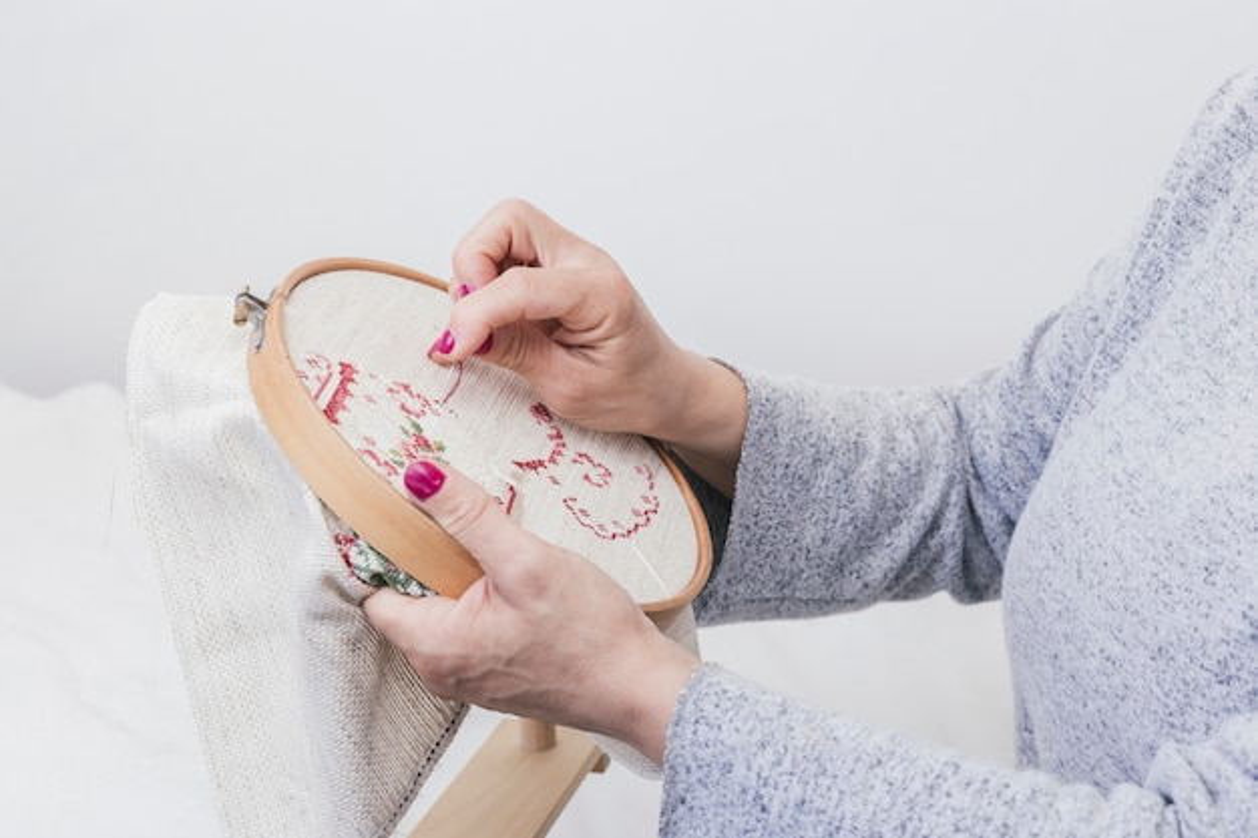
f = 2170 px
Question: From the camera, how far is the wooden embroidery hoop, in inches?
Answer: roughly 35.3 inches

